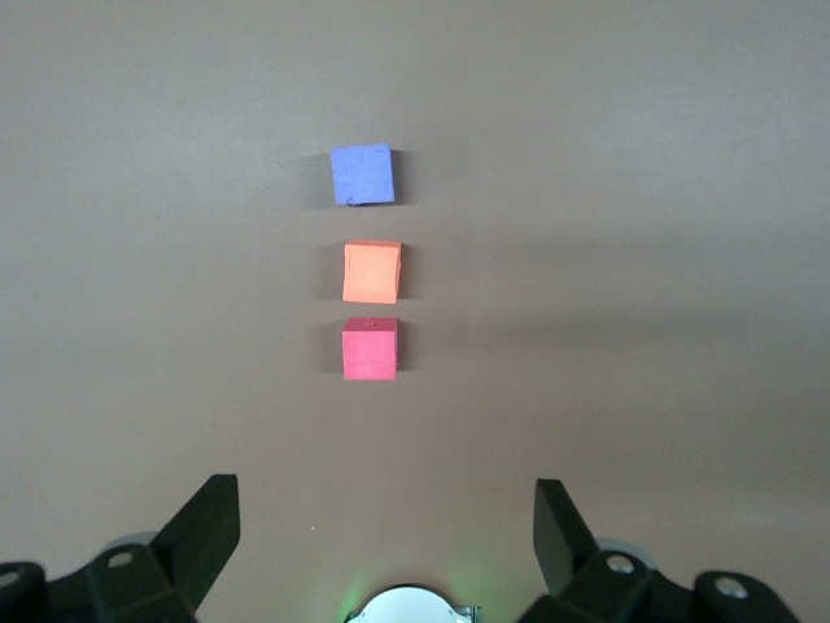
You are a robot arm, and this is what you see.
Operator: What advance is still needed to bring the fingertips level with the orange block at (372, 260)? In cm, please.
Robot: 39.9 cm.
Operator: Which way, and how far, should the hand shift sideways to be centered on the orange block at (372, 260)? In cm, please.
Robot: 4.1 cm to the left.
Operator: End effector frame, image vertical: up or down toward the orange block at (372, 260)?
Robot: Up.
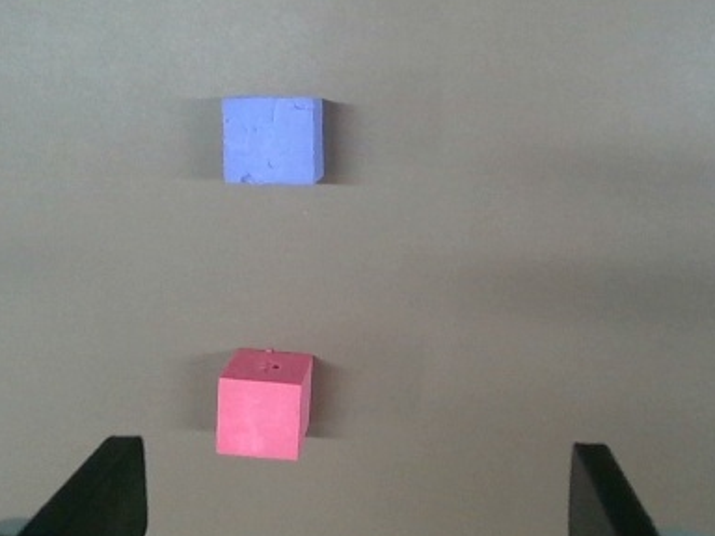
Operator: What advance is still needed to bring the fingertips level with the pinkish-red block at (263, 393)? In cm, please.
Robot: 34.6 cm.
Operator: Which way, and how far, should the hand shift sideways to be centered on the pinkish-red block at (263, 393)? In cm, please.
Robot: 9.1 cm to the left.
